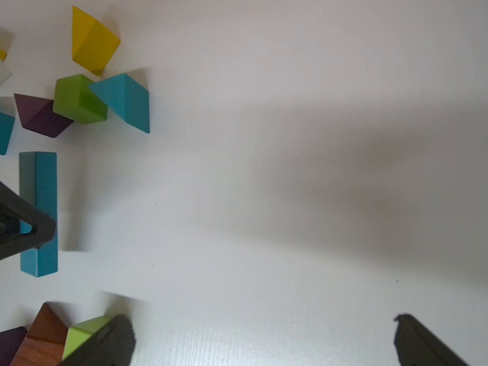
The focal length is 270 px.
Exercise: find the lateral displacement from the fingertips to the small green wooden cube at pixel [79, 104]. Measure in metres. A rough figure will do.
0.15 metres to the left
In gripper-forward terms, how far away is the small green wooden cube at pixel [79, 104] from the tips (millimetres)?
170 millimetres
